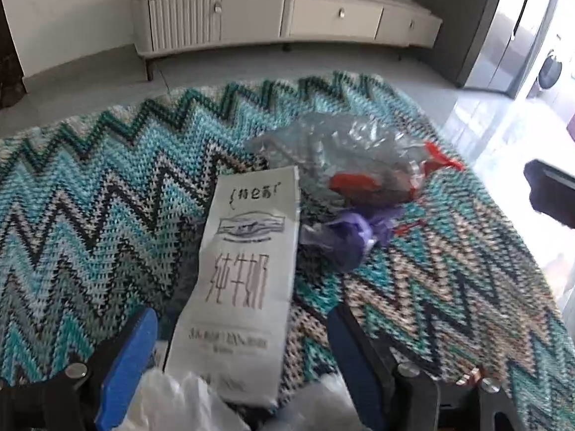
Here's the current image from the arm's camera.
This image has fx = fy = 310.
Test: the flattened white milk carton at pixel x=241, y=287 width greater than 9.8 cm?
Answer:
no
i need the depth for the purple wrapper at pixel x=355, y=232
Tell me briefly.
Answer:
In camera coordinates, the purple wrapper at pixel x=355, y=232 has a depth of 16.1 cm.
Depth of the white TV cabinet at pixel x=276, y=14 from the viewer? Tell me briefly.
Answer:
The distance between the lens and the white TV cabinet at pixel x=276, y=14 is 110.6 cm.
